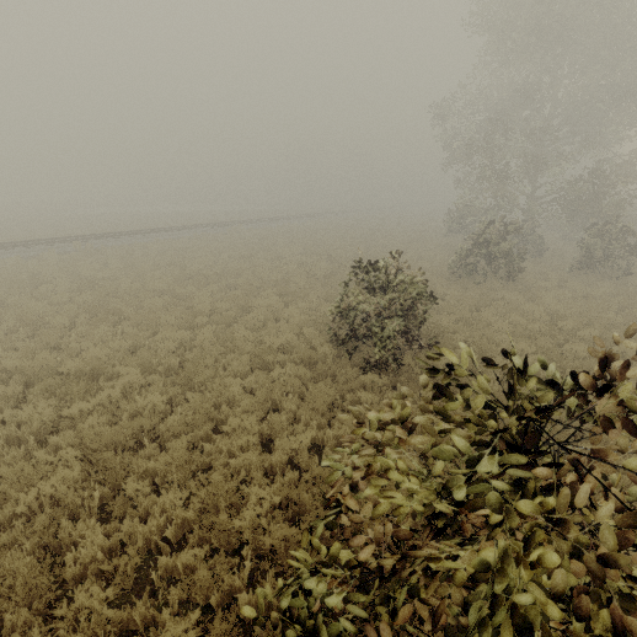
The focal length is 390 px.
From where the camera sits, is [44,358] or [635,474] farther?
[44,358]

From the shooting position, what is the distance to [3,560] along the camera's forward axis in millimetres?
4896

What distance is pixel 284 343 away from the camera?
11.4m

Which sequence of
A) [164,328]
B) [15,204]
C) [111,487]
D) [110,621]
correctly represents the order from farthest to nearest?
[15,204], [164,328], [111,487], [110,621]

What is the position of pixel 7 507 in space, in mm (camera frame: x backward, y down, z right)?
(-5686, 2618, -4319)

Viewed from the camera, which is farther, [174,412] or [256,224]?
[256,224]

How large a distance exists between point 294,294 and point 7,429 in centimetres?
972

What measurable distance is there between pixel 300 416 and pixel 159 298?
9.91m

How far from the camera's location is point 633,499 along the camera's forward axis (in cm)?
328

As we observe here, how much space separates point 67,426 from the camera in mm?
7964

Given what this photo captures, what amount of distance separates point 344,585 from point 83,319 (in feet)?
42.9

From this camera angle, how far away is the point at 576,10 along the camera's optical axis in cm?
2236

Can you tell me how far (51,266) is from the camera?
20.1m

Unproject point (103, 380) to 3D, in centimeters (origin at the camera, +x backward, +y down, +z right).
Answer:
(-947, 145, -505)

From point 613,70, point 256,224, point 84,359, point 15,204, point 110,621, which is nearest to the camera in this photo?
point 110,621

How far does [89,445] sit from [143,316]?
21.2 ft

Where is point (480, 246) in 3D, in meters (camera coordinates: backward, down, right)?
(-18.60, -3.48, 7.77)

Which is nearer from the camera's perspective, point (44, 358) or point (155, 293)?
point (44, 358)

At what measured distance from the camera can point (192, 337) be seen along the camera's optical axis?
12057 millimetres

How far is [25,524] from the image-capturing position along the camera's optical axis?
5.94 metres

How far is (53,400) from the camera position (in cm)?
863

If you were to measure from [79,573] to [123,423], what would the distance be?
9.45 feet

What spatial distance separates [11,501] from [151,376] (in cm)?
399
